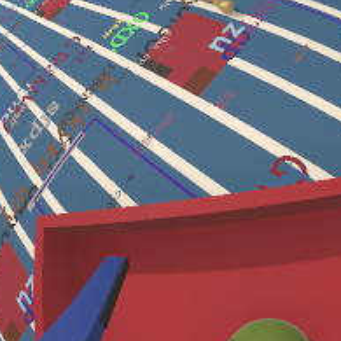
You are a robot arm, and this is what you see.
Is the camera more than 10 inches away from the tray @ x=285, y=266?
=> no
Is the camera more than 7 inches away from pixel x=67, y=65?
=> yes
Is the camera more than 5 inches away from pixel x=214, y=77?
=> yes
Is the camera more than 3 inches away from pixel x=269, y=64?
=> yes
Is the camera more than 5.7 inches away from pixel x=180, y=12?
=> yes
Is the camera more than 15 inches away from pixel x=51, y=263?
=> no
